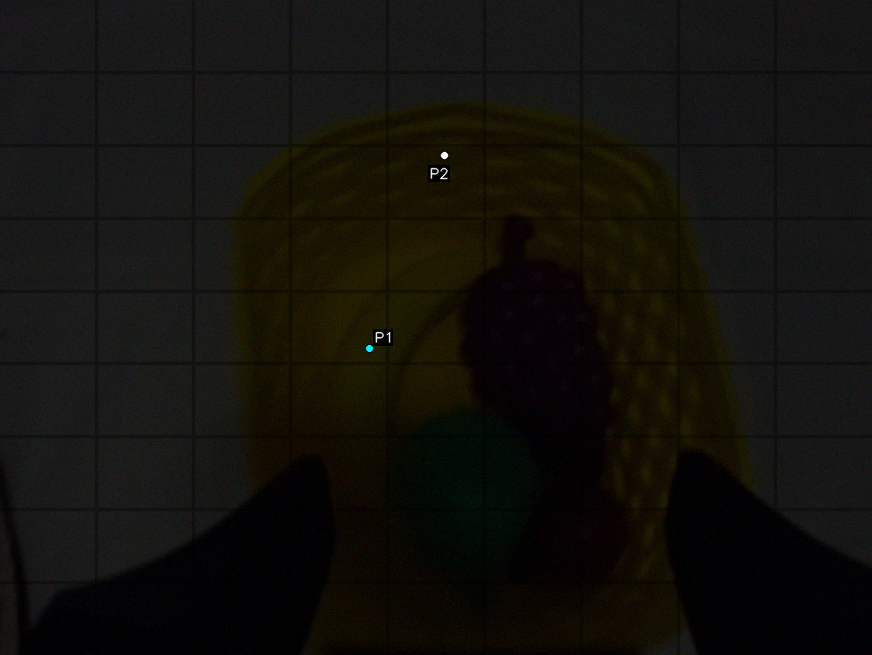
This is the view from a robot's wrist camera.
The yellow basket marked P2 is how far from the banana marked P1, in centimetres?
I get 9 cm.
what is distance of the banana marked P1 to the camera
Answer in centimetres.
30 cm from the camera.
